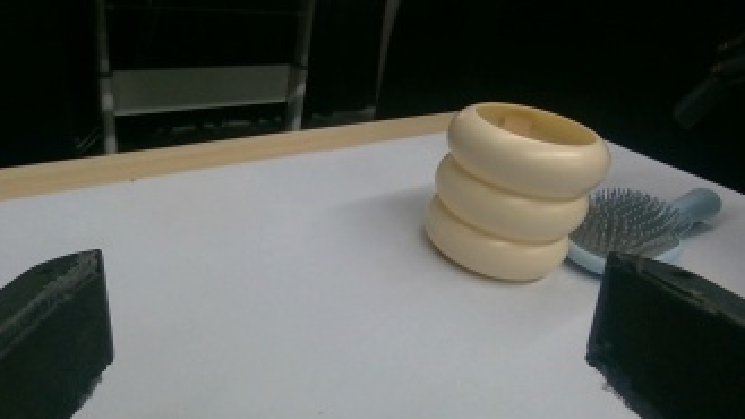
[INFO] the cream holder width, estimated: 96 millimetres.
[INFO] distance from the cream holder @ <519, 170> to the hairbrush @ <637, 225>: 146 millimetres.
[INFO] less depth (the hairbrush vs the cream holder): The cream holder.
